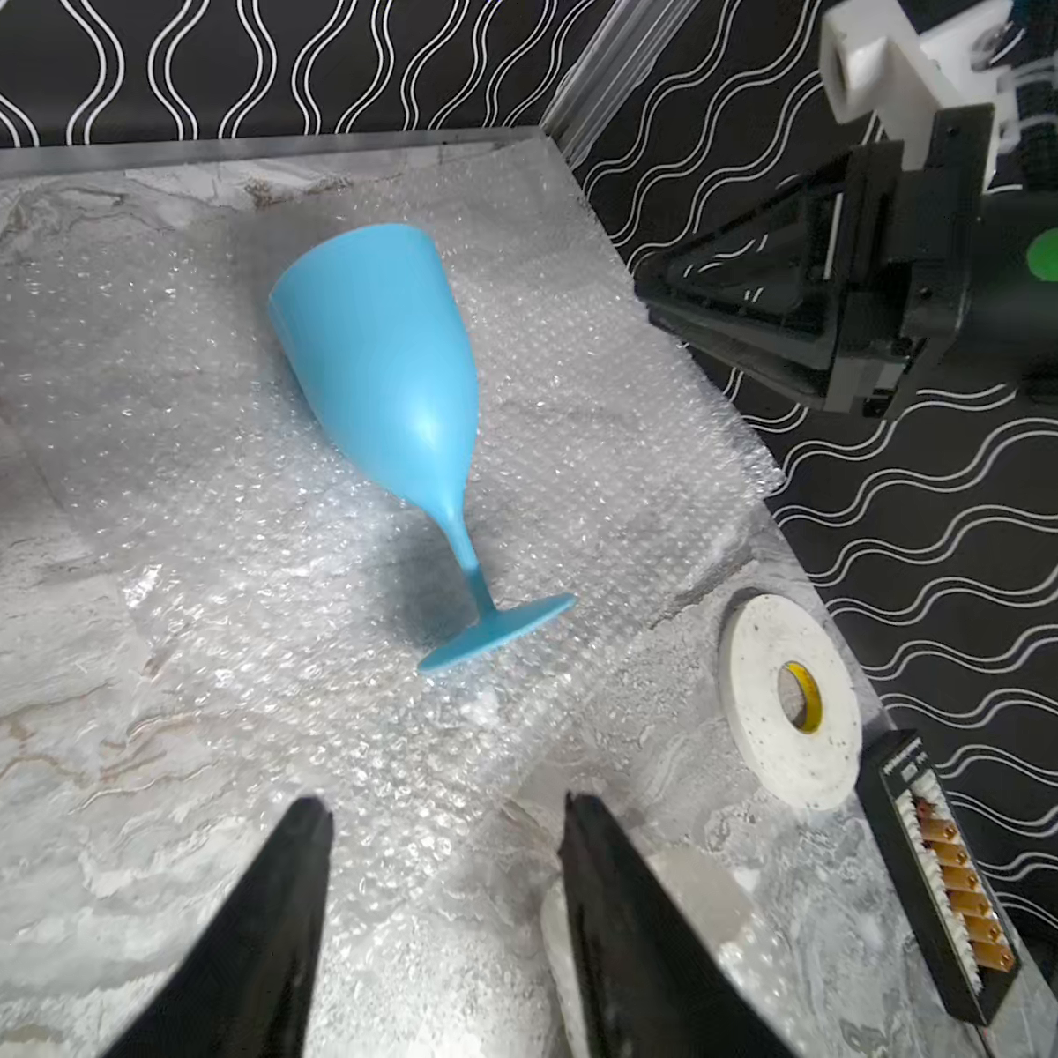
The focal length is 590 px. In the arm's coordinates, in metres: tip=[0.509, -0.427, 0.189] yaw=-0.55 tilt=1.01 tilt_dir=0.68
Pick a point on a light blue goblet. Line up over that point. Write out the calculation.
Light blue goblet: at (368, 321)
Where the gripper would land: (251, 823)
Error right in the image: about 0.007 m
Error up in the image: about 0.171 m
Image right, in the arm's axes = (cos(yaw), sin(yaw)) = (cos(-0.55), sin(-0.55)) = (0.853, -0.523)
Image up, in the arm's axes = (-sin(yaw), cos(yaw)) = (0.523, 0.853)
Move = error right * image right + error up * image up = 0.007 * (0.853, -0.523) + 0.171 * (0.523, 0.853) = (0.095, 0.142) m
Target = tip + move = (0.509, -0.427) + (0.095, 0.142) = (0.604, -0.285) m
Distance to move = sqrt(0.095^2 + 0.142^2) = 0.171 m
Lined up to begin with (within 0.02 m)? 0.171 >= 0.02, so no
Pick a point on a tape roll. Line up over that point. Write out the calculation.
Tape roll: at (778, 648)
Where the gripper would land: (251, 823)
Error right in the image: about 0.321 m
Error up in the image: about 0.092 m
Image right, in the arm's axes = (cos(yaw), sin(yaw)) = (cos(-0.55), sin(-0.55)) = (0.853, -0.523)
Image up, in the arm's axes = (-sin(yaw), cos(yaw)) = (0.523, 0.853)
Move = error right * image right + error up * image up = 0.321 * (0.853, -0.523) + 0.092 * (0.523, 0.853) = (0.322, -0.089) m
Target = tip + move = (0.509, -0.427) + (0.322, -0.089) = (0.831, -0.516) m
Distance to move = sqrt(0.322^2 + (-0.089)^2) = 0.334 m
Lined up to begin with (within 0.02 m)? 0.334 >= 0.02, so no
